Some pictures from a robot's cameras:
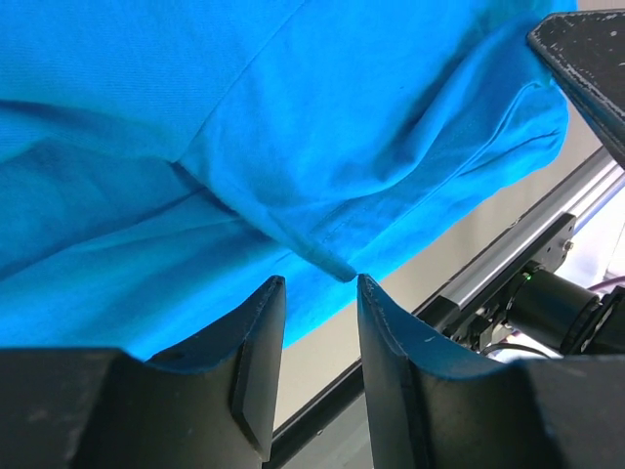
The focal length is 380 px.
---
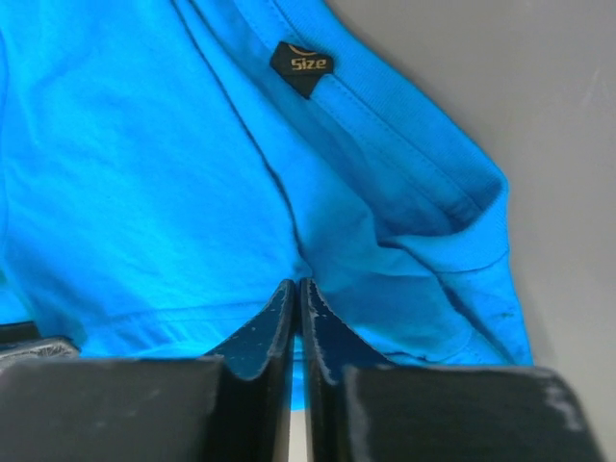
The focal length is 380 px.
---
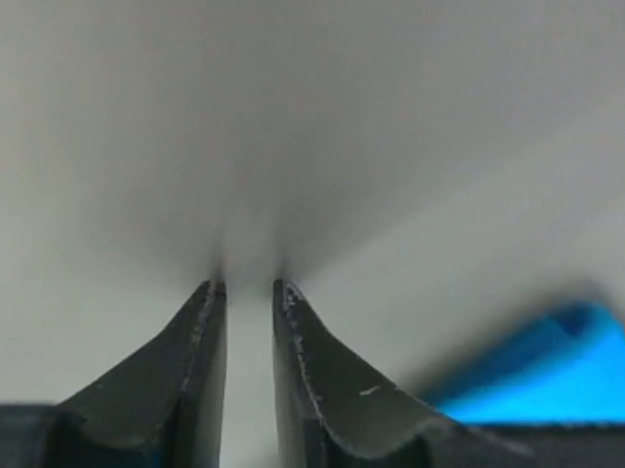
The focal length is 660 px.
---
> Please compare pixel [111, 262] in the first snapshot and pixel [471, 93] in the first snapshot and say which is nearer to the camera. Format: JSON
{"answer": "pixel [111, 262] in the first snapshot"}
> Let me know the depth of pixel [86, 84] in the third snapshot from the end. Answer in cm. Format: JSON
{"answer_cm": 8.9}
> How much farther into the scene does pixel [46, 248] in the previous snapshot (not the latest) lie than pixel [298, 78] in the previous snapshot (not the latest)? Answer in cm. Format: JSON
{"answer_cm": 8.8}
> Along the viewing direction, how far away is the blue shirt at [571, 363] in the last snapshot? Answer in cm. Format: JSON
{"answer_cm": 16.4}
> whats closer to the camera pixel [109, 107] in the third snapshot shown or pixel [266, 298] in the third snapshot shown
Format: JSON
{"answer": "pixel [109, 107] in the third snapshot shown"}
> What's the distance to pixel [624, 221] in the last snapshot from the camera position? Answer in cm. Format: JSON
{"answer_cm": 15.4}
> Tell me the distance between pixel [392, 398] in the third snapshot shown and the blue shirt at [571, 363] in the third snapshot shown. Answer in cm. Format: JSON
{"answer_cm": 9.4}
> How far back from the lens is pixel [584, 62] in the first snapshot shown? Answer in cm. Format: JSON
{"answer_cm": 14.6}
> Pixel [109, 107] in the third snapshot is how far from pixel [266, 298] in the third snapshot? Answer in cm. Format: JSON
{"answer_cm": 5.8}
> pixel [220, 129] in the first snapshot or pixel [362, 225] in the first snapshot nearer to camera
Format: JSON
{"answer": "pixel [220, 129] in the first snapshot"}
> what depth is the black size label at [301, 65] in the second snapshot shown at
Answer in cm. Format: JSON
{"answer_cm": 11.6}
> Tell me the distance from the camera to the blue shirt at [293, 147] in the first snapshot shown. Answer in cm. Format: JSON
{"answer_cm": 13.7}
